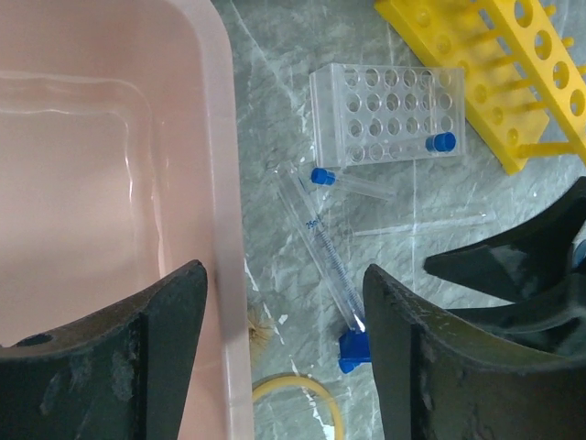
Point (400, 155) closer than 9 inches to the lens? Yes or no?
No
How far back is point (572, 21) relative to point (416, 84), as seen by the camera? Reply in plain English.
5.1 inches behind.
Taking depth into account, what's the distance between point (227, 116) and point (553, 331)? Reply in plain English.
That's roughly 6.9 inches.
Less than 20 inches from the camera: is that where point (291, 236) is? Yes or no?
Yes
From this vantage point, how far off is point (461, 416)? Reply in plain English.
Close to 2.4 inches.
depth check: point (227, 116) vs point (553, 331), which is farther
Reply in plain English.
Point (553, 331), it's more distant.
